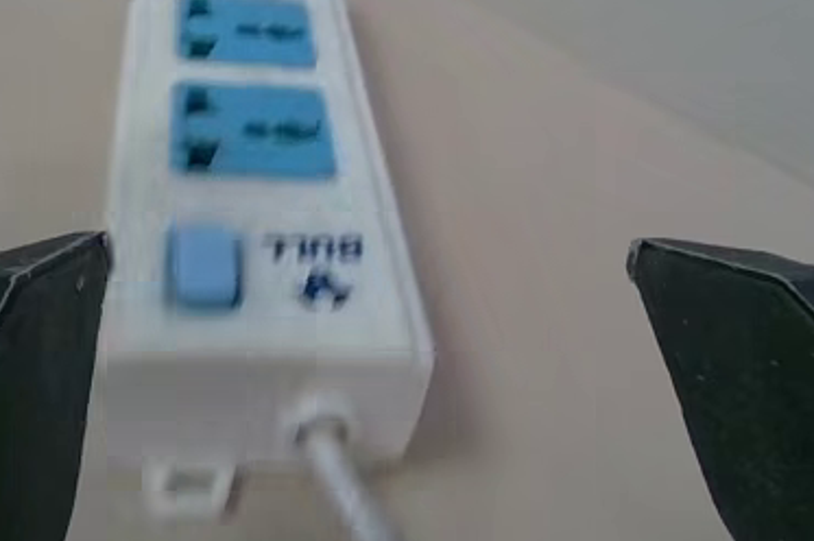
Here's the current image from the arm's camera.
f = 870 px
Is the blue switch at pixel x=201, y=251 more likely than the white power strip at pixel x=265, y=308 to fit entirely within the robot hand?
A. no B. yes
B
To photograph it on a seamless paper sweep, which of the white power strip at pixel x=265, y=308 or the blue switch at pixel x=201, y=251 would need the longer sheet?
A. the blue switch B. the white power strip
B
